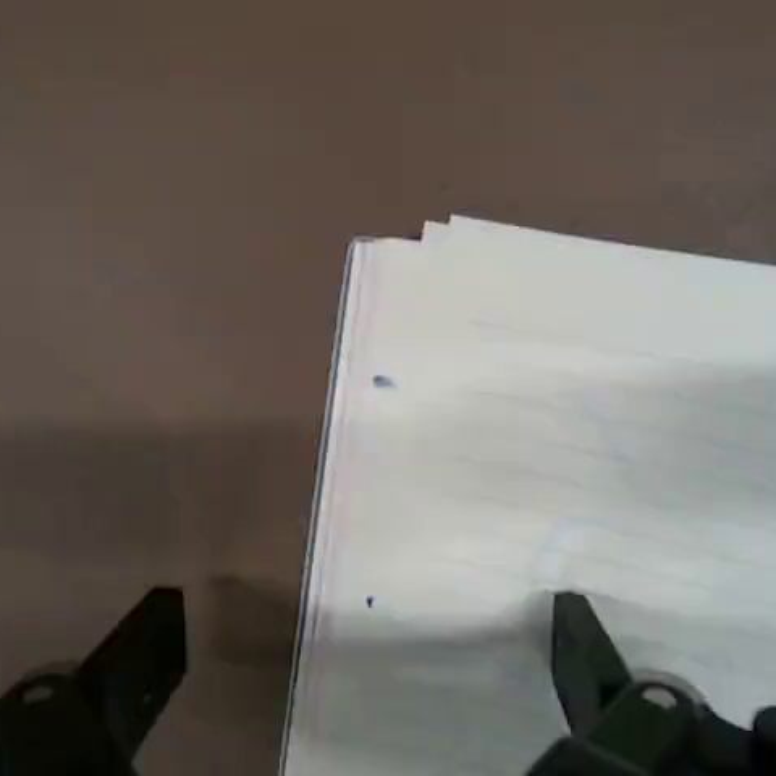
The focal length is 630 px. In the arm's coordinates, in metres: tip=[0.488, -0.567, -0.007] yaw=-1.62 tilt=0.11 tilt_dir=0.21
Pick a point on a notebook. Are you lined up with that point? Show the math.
Notebook: pixel (670, 435)
Going straight down, the gripper lands at: (372, 600)
Error right in the picture ~ 0.069 m
Error up in the picture ~ 0.041 m
Picture right, in the arm's axes = (cos(yaw), sin(yaw)) = (cos(-1.62), sin(-1.62)) = (-0.049, -0.999)
Picture up, in the arm's axes = (-sin(yaw), cos(yaw)) = (0.999, -0.049)
Move = error right * picture right + error up * picture up = 0.069 * (-0.049, -0.999) + 0.041 * (0.999, -0.049) = (0.038, -0.071) m
Target = tip + move = (0.488, -0.567) + (0.038, -0.071) = (0.526, -0.638) m
Distance to move = sqrt(0.038**2 + (-0.071)**2) = 0.081 m
Lined up (within 0.02 m)? 0.081 >= 0.02, so no
